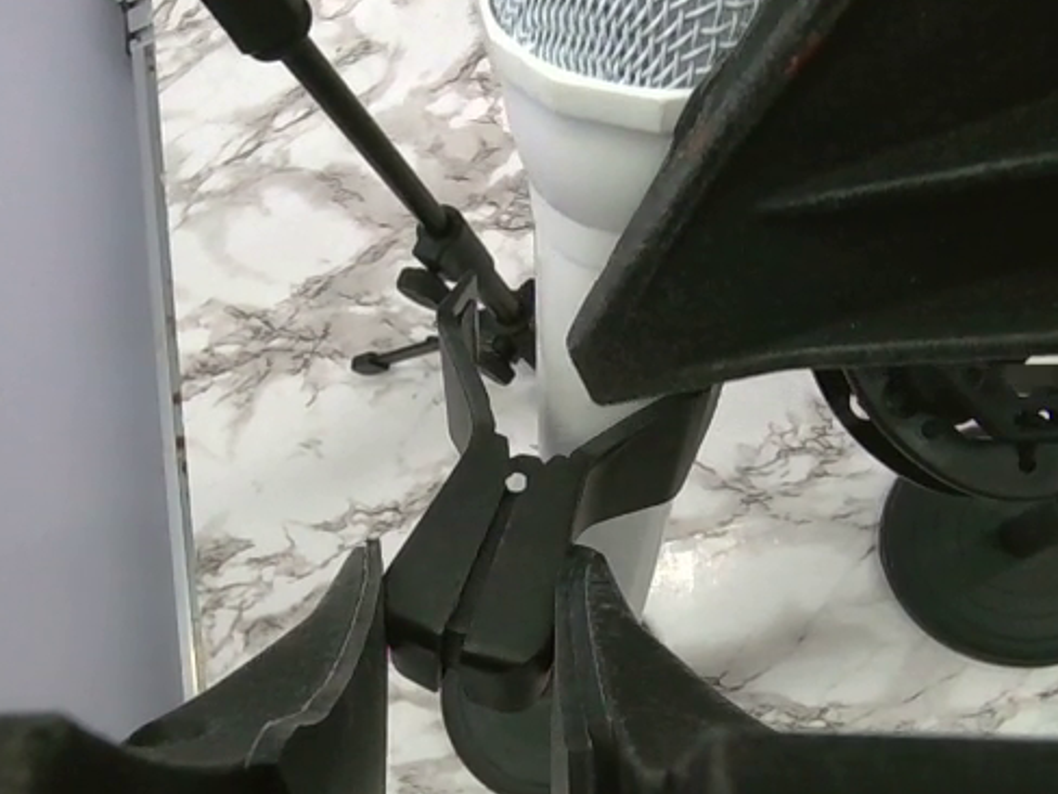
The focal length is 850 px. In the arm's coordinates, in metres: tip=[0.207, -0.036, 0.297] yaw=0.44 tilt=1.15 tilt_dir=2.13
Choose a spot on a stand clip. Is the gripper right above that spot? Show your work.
Stand clip: pixel (504, 502)
Where the gripper would land: (675, 644)
Gap right in the image ≈ 0.003 m
Gap up in the image ≈ 0.012 m
Image right, in the arm's axes = (cos(yaw), sin(yaw)) = (cos(0.44), sin(0.44)) = (0.905, 0.426)
Image up, in the arm's axes = (-sin(yaw), cos(yaw)) = (-0.426, 0.905)
Move = gap right × image right + gap up × image up = 0.003 × (0.905, 0.426) + 0.012 × (-0.426, 0.905) = (-0.002, 0.012) m
Goal = tip + move = (0.207, -0.036) + (-0.002, 0.012) = (0.205, -0.024) m
Length of the move = √((-0.002)² + 0.012²) = 0.012 m
Lined up (within 0.02 m)? 0.012 < 0.02, so yes
